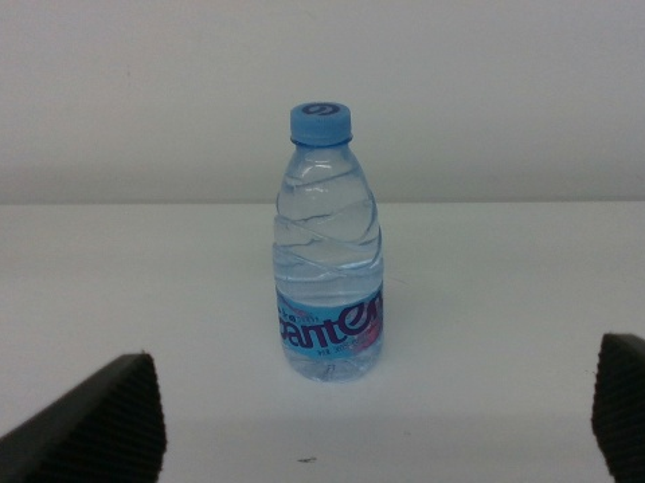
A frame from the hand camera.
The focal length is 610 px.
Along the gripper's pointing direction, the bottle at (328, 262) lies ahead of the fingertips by 0.19 meters.
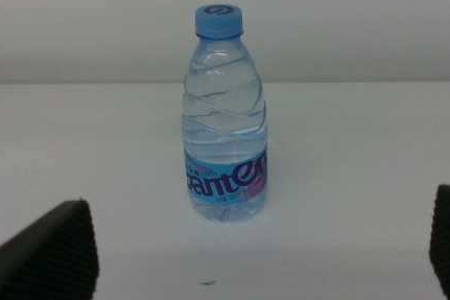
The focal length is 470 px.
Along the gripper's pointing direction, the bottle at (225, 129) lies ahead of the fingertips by 0.19 meters.
